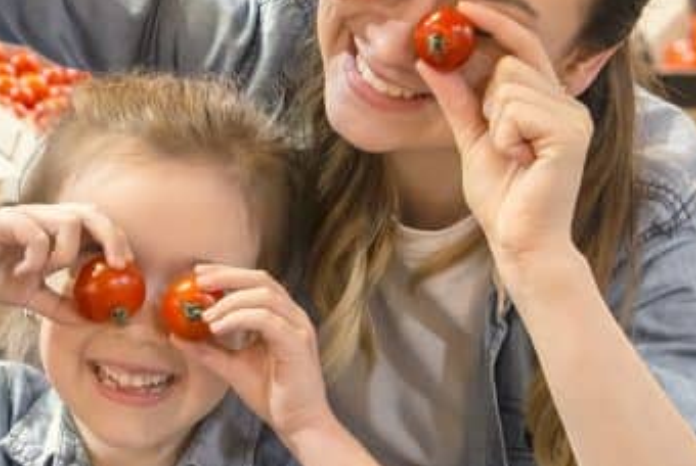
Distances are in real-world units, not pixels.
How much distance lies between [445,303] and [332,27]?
0.26 metres

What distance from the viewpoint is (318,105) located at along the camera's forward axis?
5.99 feet

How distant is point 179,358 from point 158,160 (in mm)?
148

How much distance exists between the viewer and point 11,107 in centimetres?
296

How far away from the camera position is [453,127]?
5.06ft

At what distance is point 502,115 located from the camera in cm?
147

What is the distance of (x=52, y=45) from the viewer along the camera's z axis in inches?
74.8

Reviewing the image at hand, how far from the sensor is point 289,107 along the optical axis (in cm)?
186

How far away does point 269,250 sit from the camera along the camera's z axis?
1.76m

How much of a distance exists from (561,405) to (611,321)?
63 mm

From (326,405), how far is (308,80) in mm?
351

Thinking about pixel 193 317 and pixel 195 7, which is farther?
pixel 195 7

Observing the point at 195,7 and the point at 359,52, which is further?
the point at 195,7

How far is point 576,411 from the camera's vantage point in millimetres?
1462

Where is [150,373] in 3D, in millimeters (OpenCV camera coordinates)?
(-144, 102, 1658)

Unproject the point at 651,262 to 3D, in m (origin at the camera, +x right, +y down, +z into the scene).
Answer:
(0.23, 0.02, 1.69)

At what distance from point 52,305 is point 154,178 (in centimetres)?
14

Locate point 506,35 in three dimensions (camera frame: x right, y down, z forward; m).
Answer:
(0.11, -0.13, 1.51)

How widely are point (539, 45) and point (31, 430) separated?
0.52 meters

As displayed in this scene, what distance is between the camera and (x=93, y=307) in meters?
1.56
